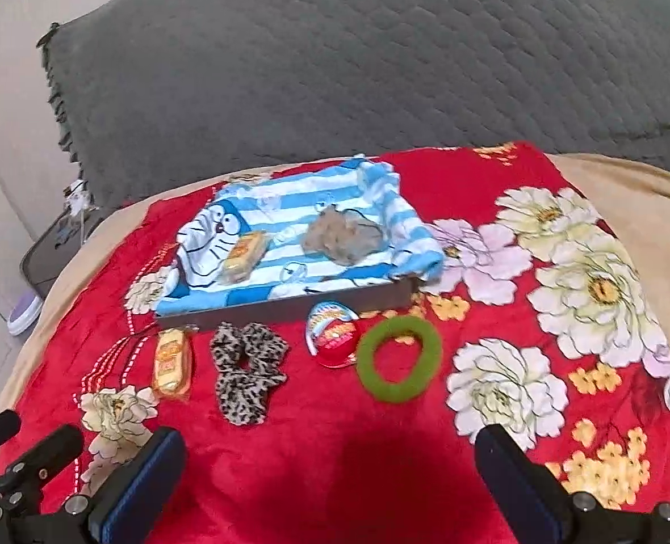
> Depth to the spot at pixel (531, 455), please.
0.207 metres
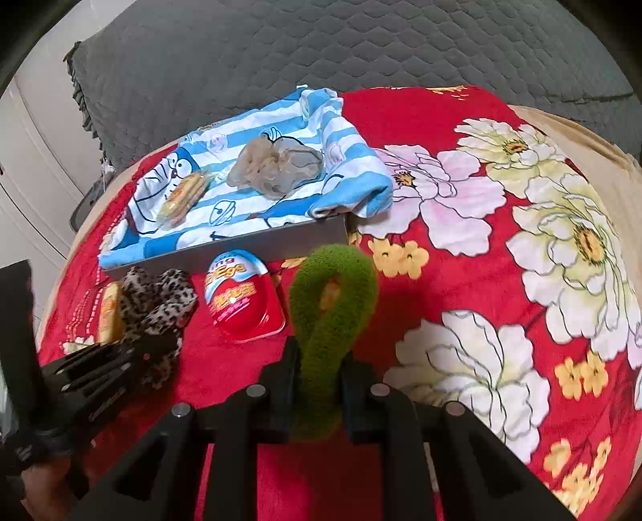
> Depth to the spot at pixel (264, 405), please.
0.071 metres
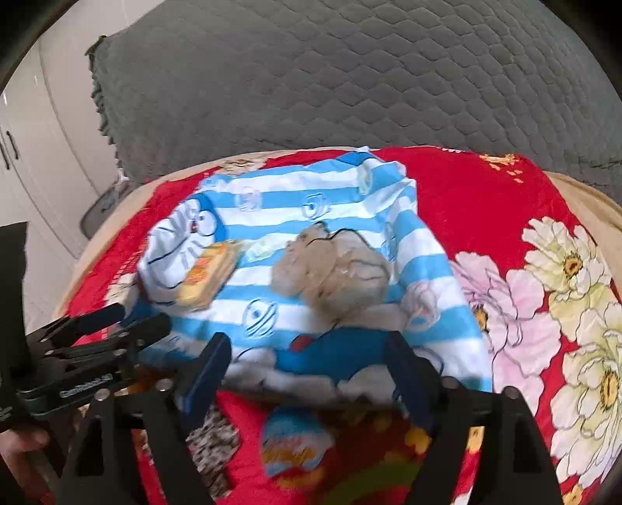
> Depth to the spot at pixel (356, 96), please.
0.364 metres
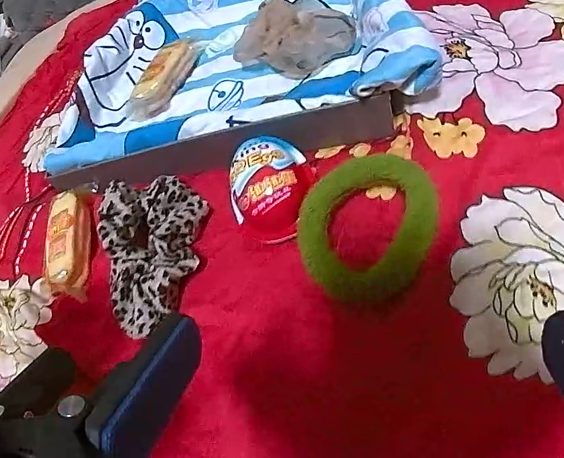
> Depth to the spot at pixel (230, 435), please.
0.198 metres
